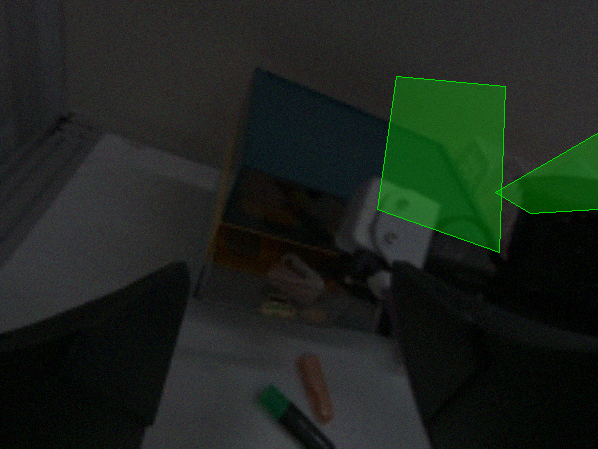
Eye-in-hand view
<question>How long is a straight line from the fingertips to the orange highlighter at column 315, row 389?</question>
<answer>36.2 cm</answer>
